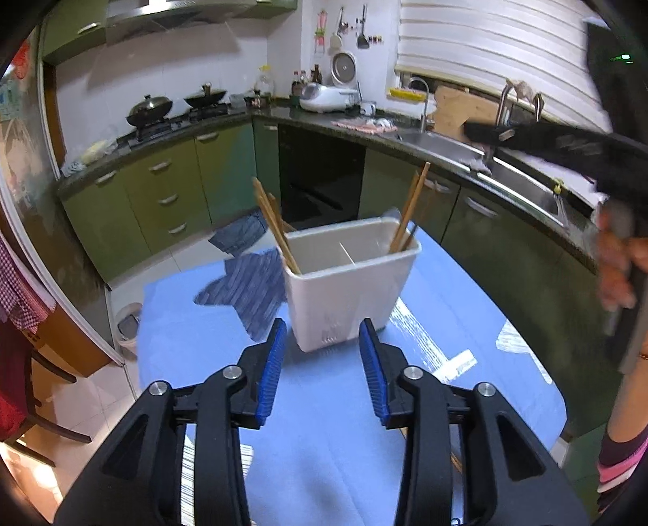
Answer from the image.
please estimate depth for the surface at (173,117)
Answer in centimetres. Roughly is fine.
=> About 138cm.
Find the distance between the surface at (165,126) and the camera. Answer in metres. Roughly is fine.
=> About 1.13m.
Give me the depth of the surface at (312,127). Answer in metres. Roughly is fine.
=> About 1.04m.
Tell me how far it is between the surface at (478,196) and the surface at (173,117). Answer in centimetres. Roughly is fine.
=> About 197cm.
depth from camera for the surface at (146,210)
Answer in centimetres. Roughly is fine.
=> About 119cm.
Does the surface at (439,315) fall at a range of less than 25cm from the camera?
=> No.
